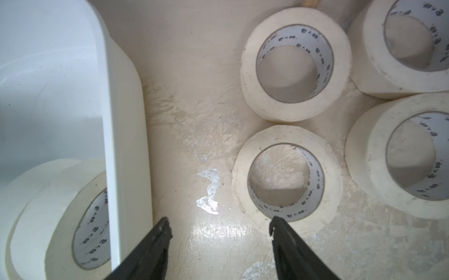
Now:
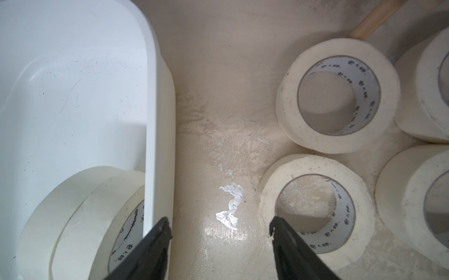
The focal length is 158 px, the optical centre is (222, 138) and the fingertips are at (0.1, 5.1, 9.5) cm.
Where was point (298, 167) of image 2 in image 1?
[264, 139]
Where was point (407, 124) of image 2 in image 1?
[364, 84]
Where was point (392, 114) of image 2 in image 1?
[346, 74]
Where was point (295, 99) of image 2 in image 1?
[254, 72]
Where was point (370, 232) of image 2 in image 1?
[339, 192]
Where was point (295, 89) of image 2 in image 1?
[254, 63]
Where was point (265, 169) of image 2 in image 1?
[238, 148]
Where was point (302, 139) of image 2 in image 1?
[265, 111]
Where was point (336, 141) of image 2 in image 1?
[297, 107]
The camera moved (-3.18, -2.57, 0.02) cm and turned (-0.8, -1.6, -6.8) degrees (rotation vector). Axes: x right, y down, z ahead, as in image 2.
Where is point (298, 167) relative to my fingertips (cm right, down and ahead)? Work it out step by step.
Same point in image 1: (264, 139)
Lens distortion: small
Without the rotation = (264, 139) rotated by (0.8, 1.6, 6.8) degrees = (268, 142)
Shift in x = 268 - 298 = -30 px
Pixels from centre = 268 - 222 = 46 px
Depth = (focal length × move right - pixels from centre × move ahead) / shift = (158 × (-3.18) - 46 × 0.02) / (-30) = (-502.44 - 0.92) / (-30) = -503.36 / (-30) = 16.8 cm
Right of the camera ≈ 8.1 cm
Down from the camera ≈ 2.9 cm
Offset = (right, down, depth) - fingertips = (8.1, 2.9, 16.8) - (0.1, 5.1, 9.5) = (8.0, -2.2, 7.3) cm
Between the fingers? no
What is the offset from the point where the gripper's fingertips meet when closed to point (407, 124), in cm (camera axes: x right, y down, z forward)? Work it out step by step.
Same point in image 1: (364, 84)
Lens distortion: small
Without the rotation = (364, 84) rotated by (0.8, 1.6, 6.8) degrees = (379, 98)
Shift in x = 379 - 407 = -28 px
Pixels from centre = 379 - 222 = 157 px
Depth = (focal length × move right - pixels from centre × move ahead) / shift = (158 × (-3.18) - 157 × 0.02) / (-28) = (-502.44 - 3.14) / (-28) = -505.58 / (-28) = 18.1 cm
Right of the camera ≈ 21.3 cm
Down from the camera ≈ -1.5 cm
Offset = (right, down, depth) - fingertips = (21.3, -1.5, 18.1) - (0.1, 5.1, 9.5) = (21.2, -6.6, 8.6) cm
Between the fingers? no
